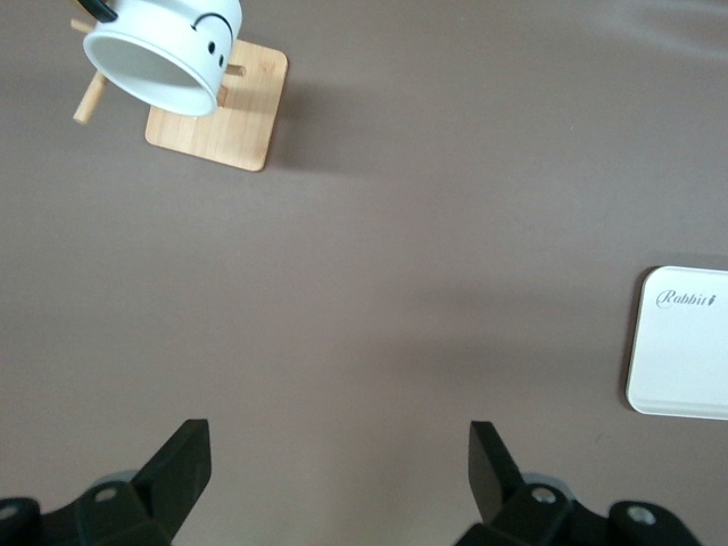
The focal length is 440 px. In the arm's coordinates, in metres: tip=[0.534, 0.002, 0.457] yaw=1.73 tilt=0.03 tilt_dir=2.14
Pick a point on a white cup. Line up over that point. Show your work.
White cup: pixel (165, 50)
Where the gripper would land: (352, 297)
Error right in the picture: about -0.118 m
Error up in the picture: about 0.208 m
Picture right, in the arm's axes = (cos(yaw), sin(yaw)) = (cos(1.73), sin(1.73)) = (-0.159, 0.987)
Picture up, in the arm's axes = (-sin(yaw), cos(yaw)) = (-0.987, -0.159)
Move = error right * picture right + error up * picture up = -0.118 * (-0.159, 0.987) + 0.208 * (-0.987, -0.159) = (-0.187, -0.150) m
Target = tip + move = (0.534, 0.002) + (-0.187, -0.150) = (0.347, -0.148) m
Length of the move = sqrt((-0.187)^2 + (-0.150)^2) = 0.240 m
Lined up before the move (within 0.02 m)? 0.240 >= 0.02, so no
